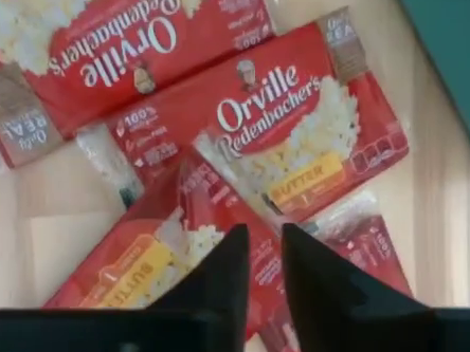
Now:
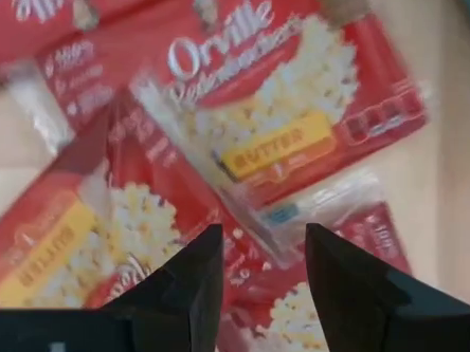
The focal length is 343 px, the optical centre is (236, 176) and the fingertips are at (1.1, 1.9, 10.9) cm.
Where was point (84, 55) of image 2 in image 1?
[148, 118]
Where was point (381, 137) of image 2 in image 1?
[378, 167]
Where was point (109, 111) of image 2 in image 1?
[179, 166]
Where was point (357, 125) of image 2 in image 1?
[361, 159]
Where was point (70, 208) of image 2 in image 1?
[148, 249]
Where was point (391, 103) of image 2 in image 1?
[384, 140]
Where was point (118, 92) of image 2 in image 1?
[181, 148]
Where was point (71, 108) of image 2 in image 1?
[138, 162]
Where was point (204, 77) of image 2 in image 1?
[246, 129]
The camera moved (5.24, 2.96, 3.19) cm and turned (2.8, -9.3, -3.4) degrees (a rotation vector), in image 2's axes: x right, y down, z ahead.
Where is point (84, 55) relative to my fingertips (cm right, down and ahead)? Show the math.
Same point in image 1: (148, 118)
Lens distortion: small
Corrected for the turn = (148, 118) rotated by (-2.8, 9.3, 3.4) degrees = (209, 133)
Shift in x = 209 - 84 = 125 px
Pixels from centre = 209 - 236 = -27 px
Depth = (focal length * move right - pixels from centre * move ahead) / shift = (343 * 5.24 - (-27) * 3.19) / 125 = (1797.32 - (-86.13)) / 125 = 1883.45 / 125 = 15.1 cm
Right of the camera = (x - centre x) * depth / focal length = (84 - 236) * 15.1 / 343 = -6.7 cm
Down from the camera = (y - centre y) * depth / focal length = (55 - 176) * 15.1 / 343 = -5.3 cm
Offset = (right, down, depth) - fingertips = (-6.7, -5.3, 15.1) - (1.1, 1.9, 10.9) = (-7.8, -7.2, 4.2) cm
Between the fingers? no
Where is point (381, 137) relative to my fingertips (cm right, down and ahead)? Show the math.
Same point in image 1: (378, 167)
Lens distortion: small
Corrected for the turn = (378, 167) rotated by (-2.8, 9.3, 3.4) degrees = (448, 195)
Shift in x = 448 - 381 = 67 px
Pixels from centre = 448 - 236 = 212 px
Depth = (focal length * move right - pixels from centre * move ahead) / shift = (343 * 5.24 - 212 * 3.19) / 67 = (1797.32 - 676.28) / 67 = 1121.04 / 67 = 16.7 cm
Right of the camera = (x - centre x) * depth / focal length = (381 - 236) * 16.7 / 343 = 7.1 cm
Down from the camera = (y - centre y) * depth / focal length = (137 - 176) * 16.7 / 343 = -1.9 cm
Offset = (right, down, depth) - fingertips = (7.1, -1.9, 16.7) - (1.1, 1.9, 10.9) = (6.0, -3.8, 5.8) cm
Between the fingers? no
